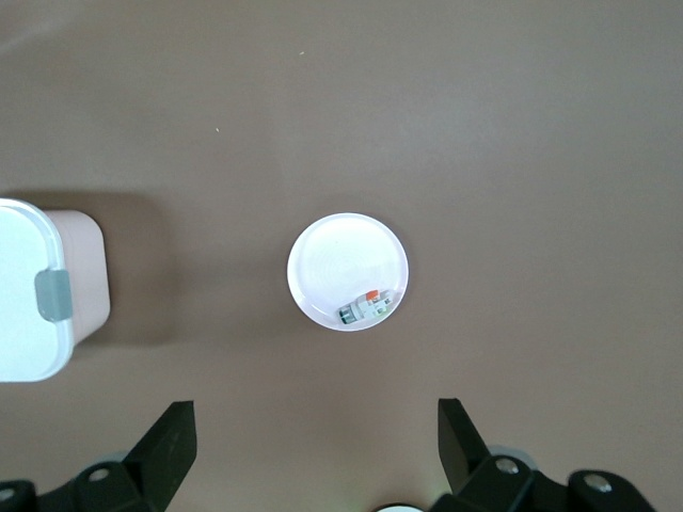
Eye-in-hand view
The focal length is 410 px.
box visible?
Yes

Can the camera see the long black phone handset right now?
No

